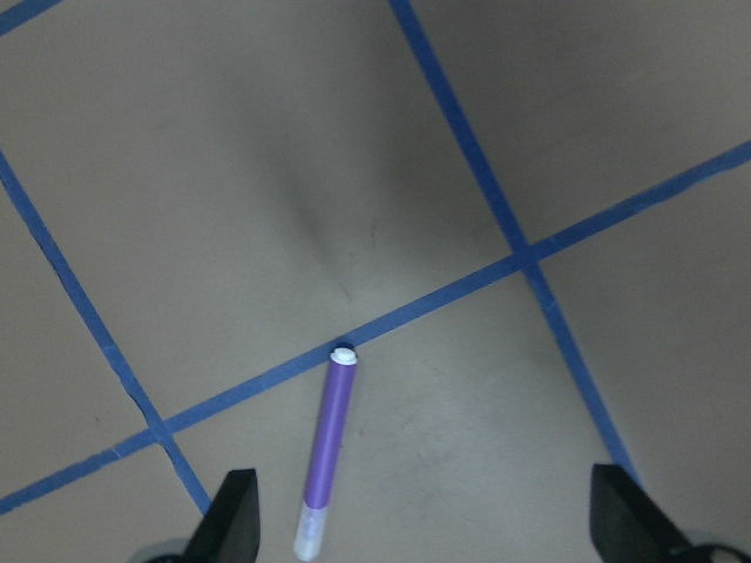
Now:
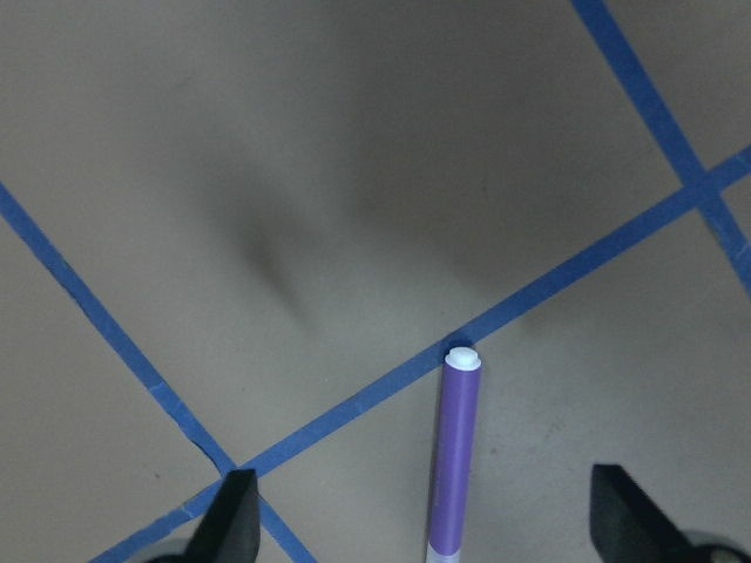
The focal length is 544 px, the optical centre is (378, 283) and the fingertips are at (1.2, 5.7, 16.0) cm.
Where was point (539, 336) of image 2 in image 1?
[403, 347]
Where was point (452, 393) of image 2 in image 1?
[332, 381]
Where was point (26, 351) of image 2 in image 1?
[9, 305]
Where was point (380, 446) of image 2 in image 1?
[276, 418]
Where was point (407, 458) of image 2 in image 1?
[295, 429]
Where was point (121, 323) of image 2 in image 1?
[89, 294]
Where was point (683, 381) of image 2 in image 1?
[505, 396]
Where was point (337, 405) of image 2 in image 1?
[246, 381]
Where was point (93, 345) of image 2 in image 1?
[63, 308]
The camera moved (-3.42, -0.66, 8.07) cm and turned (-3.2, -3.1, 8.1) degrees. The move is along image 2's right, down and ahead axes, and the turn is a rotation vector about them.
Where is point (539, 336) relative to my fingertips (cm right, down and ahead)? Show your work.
Same point in image 1: (403, 347)
Lens distortion: small
With the camera's turn undone = (403, 347) rotated by (3.2, 3.1, -8.1) degrees = (439, 310)
Parallax in x = 439 - 539 = -100 px
Pixels from centre = 439 - 378 = 61 px
Depth = (focal length * move right - pixels from centre * move ahead) / parallax = (544 * (-3.42) - 61 * 8.07) / (-100) = (-1860.48 - 492.27) / (-100) = -2352.75 / (-100) = 23.5 cm
Right of the camera = (x - centre x) * depth / focal length = (539 - 378) * 23.5 / 544 = 7.0 cm
Down from the camera = (y - centre y) * depth / focal length = (336 - 283) * 23.5 / 544 = 2.3 cm
Offset = (right, down, depth) - fingertips = (7.0, 2.3, 23.5) - (1.2, 5.7, 16.0) = (5.8, -3.4, 7.5) cm
Between the fingers? no
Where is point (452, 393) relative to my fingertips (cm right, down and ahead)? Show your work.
Same point in image 1: (332, 381)
Lens distortion: small
With the camera's turn undone = (332, 381) rotated by (3.2, 3.1, -8.1) degrees = (374, 353)
Parallax in x = 374 - 452 = -78 px
Pixels from centre = 374 - 378 = -4 px
Depth = (focal length * move right - pixels from centre * move ahead) / parallax = (544 * (-3.42) - (-4) * 8.07) / (-78) = (-1860.48 - (-32.28)) / (-78) = -1828.2 / (-78) = 23.4 cm
Right of the camera = (x - centre x) * depth / focal length = (452 - 378) * 23.4 / 544 = 3.2 cm
Down from the camera = (y - centre y) * depth / focal length = (393 - 283) * 23.4 / 544 = 4.7 cm
Offset = (right, down, depth) - fingertips = (3.2, 4.7, 23.4) - (1.2, 5.7, 16.0) = (2.0, -1.0, 7.4) cm
Between the fingers? no
